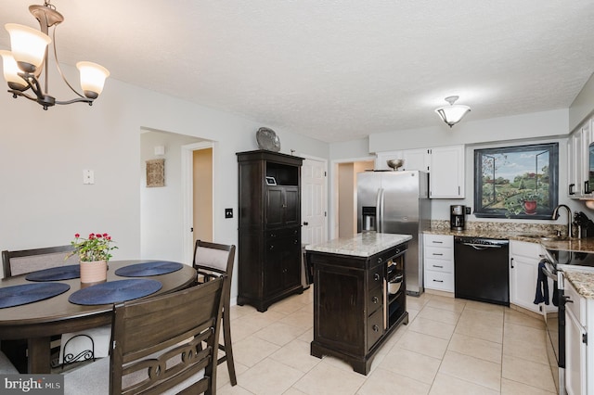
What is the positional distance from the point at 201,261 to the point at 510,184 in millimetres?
4162

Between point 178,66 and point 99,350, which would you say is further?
point 178,66

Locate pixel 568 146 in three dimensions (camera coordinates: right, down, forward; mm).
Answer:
(3355, -637, 3676)

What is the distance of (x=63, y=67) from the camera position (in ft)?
7.91

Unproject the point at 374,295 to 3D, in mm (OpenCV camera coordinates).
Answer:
(624, 789, 2396)

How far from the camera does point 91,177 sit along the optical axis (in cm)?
254

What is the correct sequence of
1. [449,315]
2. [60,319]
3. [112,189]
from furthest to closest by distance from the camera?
[449,315] > [112,189] > [60,319]

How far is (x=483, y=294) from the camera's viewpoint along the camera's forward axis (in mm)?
3715

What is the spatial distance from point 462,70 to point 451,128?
6.18 ft

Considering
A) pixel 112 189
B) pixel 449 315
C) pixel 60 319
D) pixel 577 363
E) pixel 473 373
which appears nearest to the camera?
pixel 60 319

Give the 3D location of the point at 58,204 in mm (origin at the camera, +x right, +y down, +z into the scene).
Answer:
(-1897, 55, 2361)

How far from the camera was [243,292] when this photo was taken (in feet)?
12.2

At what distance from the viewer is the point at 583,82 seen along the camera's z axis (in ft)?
9.07

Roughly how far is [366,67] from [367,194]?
2291mm

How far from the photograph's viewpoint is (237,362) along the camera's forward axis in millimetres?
2416

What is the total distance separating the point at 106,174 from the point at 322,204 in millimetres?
3548

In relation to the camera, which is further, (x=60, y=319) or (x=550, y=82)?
(x=550, y=82)

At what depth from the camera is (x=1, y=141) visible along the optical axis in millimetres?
2104

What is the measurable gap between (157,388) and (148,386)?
0.14 feet

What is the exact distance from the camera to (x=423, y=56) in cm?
225

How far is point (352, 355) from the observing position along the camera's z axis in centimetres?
230

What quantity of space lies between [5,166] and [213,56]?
66.5 inches

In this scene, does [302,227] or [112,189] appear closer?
[112,189]
